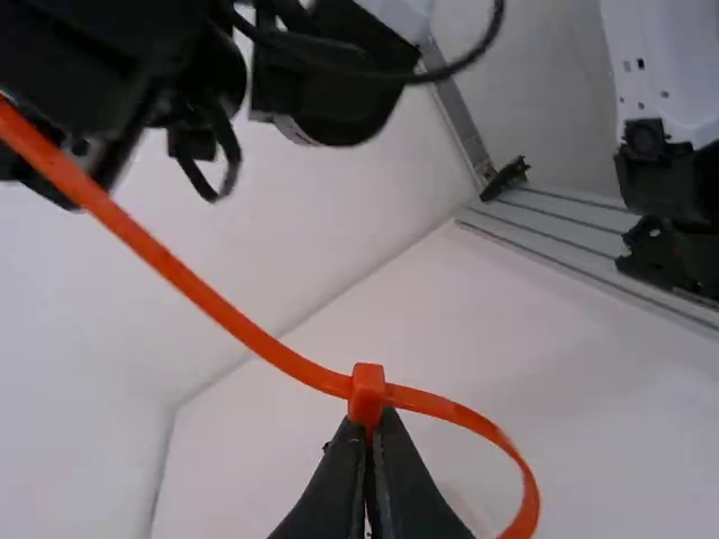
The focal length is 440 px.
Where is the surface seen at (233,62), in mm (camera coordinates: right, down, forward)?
(-59, -91, 187)

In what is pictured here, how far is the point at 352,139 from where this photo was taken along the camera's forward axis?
22.1cm

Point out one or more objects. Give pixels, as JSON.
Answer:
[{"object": "strap", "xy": [170, 270]}]

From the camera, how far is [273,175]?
79.6 cm

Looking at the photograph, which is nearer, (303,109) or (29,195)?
(303,109)

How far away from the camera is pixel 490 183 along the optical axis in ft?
2.59

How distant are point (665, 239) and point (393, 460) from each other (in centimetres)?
50.5

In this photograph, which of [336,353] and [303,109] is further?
[336,353]

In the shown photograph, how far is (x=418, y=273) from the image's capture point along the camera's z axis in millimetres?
798

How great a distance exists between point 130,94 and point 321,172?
0.71 meters

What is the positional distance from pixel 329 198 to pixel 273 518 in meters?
0.54

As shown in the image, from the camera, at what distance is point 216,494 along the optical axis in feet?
1.95

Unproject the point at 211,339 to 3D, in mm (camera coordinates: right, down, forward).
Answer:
(-310, 130, 860)

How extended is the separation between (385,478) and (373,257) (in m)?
0.84

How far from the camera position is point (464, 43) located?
0.78 m

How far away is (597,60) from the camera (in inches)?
33.38

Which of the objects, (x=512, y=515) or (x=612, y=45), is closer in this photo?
(x=612, y=45)

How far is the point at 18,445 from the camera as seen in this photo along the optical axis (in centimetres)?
53.1
